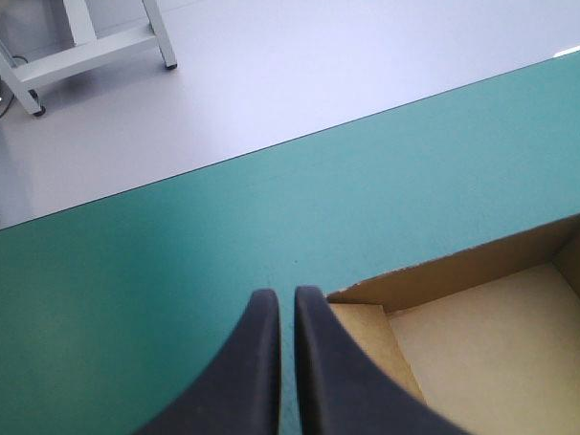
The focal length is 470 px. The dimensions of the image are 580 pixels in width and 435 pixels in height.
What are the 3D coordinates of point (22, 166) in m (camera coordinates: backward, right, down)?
(-1.210, -0.686, -0.131)

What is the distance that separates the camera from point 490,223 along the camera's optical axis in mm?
551

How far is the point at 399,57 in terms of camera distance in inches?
51.51

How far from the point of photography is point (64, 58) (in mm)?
1286

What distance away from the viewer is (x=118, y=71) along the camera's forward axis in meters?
1.372

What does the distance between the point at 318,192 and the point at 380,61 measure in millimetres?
858

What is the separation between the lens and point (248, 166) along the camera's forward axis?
1.999ft

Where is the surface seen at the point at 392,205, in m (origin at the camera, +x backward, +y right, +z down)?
(-0.570, 0.123, -0.015)

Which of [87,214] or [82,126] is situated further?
[82,126]

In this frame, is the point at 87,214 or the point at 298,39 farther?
the point at 298,39

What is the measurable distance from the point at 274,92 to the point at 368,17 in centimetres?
39.5

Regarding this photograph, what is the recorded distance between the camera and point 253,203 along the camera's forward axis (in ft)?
1.912

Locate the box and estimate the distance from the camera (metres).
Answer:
(475, 328), 0.490 metres

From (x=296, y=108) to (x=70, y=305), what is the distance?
855mm

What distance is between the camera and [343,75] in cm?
129.7

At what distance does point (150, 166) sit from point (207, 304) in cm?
74.3

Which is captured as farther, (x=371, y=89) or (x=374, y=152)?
(x=371, y=89)

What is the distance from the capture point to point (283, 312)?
513 millimetres
